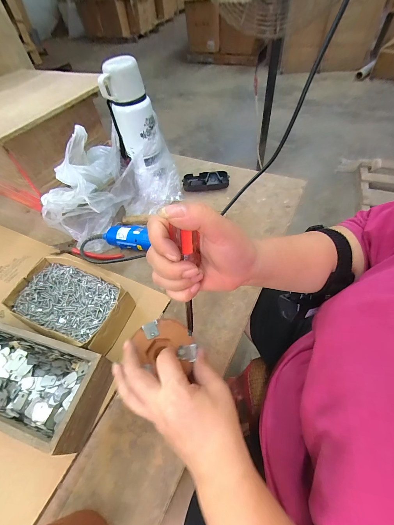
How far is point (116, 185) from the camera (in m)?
0.434
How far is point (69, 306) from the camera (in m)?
0.352
